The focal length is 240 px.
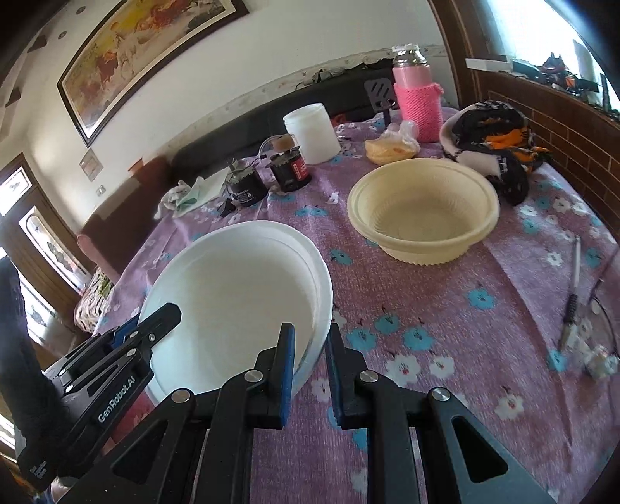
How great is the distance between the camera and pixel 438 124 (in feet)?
1.03

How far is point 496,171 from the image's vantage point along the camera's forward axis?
0.19 meters

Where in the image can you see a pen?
(572, 294)

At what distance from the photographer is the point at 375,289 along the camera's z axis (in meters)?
0.20

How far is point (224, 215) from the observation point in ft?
1.42

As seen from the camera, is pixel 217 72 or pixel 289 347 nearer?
pixel 289 347

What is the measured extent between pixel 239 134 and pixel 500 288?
5.228 feet

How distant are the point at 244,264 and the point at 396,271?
133 mm

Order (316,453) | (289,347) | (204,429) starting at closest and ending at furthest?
(204,429), (289,347), (316,453)

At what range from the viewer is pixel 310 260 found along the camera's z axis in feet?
0.48

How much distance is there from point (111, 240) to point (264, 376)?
1.55 metres

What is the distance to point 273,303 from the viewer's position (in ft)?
0.60

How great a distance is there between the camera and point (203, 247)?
0.618 ft

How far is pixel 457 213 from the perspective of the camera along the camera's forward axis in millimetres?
216

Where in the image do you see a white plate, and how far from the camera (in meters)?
(232, 287), 0.195 meters

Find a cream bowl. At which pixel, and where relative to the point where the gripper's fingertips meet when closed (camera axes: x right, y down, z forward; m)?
(423,209), offset (0.132, -0.103, 0.113)

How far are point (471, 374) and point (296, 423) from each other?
0.13m

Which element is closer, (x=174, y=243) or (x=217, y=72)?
(x=174, y=243)

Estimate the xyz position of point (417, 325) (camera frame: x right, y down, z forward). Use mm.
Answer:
(85, 44, 164)

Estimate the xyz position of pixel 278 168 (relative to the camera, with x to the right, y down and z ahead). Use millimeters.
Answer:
(-46, -164, 369)
